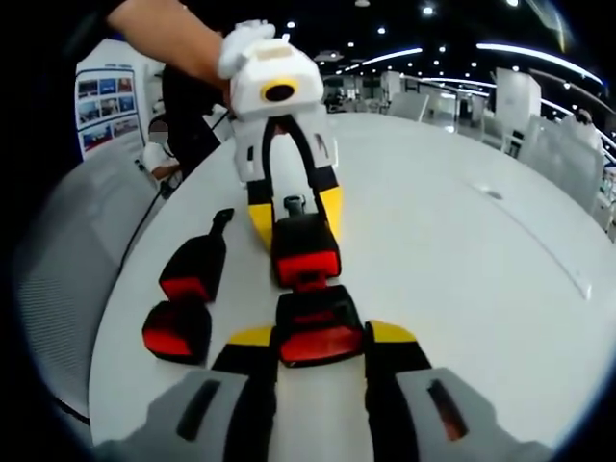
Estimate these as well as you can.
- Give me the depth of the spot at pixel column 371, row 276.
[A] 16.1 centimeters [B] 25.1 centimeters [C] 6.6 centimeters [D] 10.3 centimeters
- A
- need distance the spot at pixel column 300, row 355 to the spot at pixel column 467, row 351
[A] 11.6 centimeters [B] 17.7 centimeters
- A
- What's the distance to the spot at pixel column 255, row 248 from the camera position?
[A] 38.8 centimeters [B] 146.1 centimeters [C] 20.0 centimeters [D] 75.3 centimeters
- C
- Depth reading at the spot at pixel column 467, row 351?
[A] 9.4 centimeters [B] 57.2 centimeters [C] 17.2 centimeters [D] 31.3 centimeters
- A
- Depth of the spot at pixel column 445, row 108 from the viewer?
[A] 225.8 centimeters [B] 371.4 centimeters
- B
